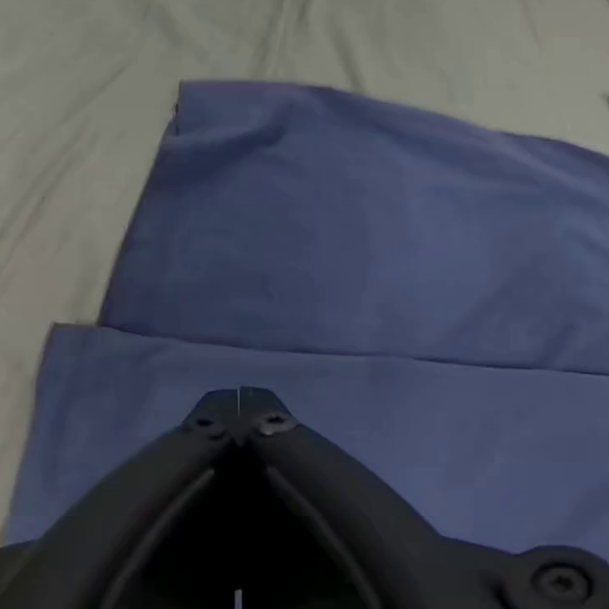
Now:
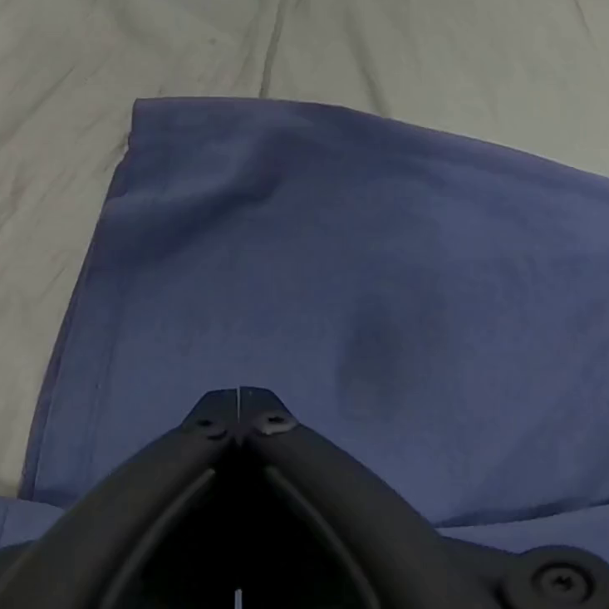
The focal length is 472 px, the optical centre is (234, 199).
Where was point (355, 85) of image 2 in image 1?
[343, 82]
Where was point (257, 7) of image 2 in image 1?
[268, 24]
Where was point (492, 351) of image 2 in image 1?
[449, 252]
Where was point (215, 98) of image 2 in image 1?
[239, 83]
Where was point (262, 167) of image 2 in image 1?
[274, 126]
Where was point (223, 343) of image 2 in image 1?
[249, 232]
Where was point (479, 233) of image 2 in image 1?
[436, 176]
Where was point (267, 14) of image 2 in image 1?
[276, 29]
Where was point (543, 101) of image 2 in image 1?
[493, 93]
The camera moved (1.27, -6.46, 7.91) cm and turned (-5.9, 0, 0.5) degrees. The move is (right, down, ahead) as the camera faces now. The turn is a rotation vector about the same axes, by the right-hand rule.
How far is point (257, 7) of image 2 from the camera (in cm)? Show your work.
In image 1: (268, 24)
Lens distortion: too large to triangulate
Depth: about 29.3 cm
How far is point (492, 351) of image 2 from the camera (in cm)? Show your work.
In image 1: (449, 252)
Lens distortion: too large to triangulate
Depth: about 18.5 cm
